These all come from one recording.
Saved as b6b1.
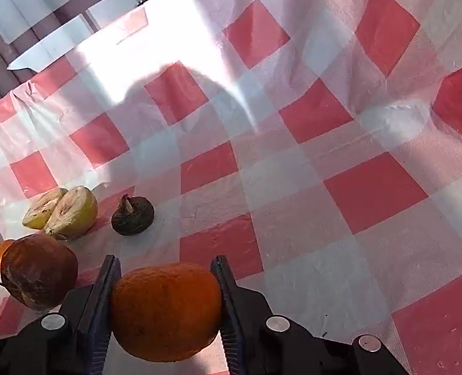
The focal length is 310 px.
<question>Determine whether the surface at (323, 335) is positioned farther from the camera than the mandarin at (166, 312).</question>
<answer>Yes.</answer>
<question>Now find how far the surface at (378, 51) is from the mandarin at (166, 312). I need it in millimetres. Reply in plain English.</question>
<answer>approx 231 millimetres</answer>
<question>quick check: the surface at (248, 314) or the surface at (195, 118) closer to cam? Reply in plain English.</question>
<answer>The surface at (248, 314) is closer to the camera.</answer>
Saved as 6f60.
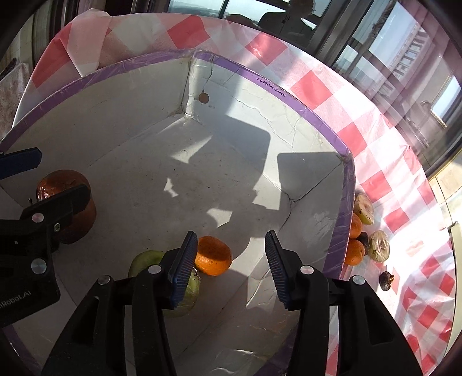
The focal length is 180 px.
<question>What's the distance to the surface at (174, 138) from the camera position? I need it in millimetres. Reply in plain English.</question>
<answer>Approximately 241 millimetres.</answer>
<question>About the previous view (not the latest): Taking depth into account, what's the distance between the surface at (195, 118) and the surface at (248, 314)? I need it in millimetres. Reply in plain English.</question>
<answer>Approximately 277 millimetres.</answer>
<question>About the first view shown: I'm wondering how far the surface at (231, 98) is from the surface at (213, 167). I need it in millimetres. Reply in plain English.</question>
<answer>That's roughly 82 millimetres.</answer>
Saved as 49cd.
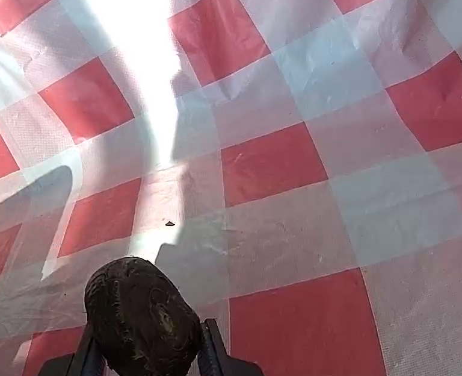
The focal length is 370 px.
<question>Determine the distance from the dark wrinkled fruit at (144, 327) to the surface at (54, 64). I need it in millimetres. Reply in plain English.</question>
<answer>It comes to 226 millimetres.</answer>
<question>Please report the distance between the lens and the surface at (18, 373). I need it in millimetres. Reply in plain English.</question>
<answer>It's 152 millimetres away.</answer>
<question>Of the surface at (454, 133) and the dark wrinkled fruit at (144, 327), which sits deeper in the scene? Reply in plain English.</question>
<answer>That would be the surface at (454, 133).</answer>
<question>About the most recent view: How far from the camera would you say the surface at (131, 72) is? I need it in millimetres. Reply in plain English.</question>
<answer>That's 253 millimetres.</answer>
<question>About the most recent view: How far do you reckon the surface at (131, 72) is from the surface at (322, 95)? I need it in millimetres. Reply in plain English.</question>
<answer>About 132 millimetres, straight-line.</answer>
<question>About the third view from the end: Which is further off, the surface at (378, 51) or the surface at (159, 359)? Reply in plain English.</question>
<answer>Probably the surface at (378, 51).</answer>
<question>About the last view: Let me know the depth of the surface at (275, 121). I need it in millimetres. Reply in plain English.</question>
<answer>Somewhere near 236 millimetres.</answer>
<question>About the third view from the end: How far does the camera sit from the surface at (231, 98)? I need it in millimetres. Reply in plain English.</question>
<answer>Close to 317 millimetres.</answer>
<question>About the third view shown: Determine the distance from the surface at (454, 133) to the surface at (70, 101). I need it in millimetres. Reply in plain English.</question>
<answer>I get 259 millimetres.</answer>
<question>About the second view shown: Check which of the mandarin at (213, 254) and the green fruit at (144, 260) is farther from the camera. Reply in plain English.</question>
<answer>The mandarin.</answer>
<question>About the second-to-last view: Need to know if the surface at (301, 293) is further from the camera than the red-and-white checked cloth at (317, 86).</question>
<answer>No.</answer>
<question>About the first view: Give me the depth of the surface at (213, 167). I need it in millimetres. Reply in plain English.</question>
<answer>Its depth is about 288 millimetres.</answer>
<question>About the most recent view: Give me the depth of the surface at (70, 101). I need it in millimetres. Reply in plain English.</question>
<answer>The camera is 258 millimetres from the surface at (70, 101).</answer>
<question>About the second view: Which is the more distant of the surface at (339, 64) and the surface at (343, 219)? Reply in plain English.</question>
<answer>The surface at (339, 64) is further.</answer>
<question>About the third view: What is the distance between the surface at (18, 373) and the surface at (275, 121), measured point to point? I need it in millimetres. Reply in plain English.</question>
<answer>Looks like 212 millimetres.</answer>
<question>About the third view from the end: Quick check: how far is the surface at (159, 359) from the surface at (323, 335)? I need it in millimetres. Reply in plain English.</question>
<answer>I'd say 83 millimetres.</answer>
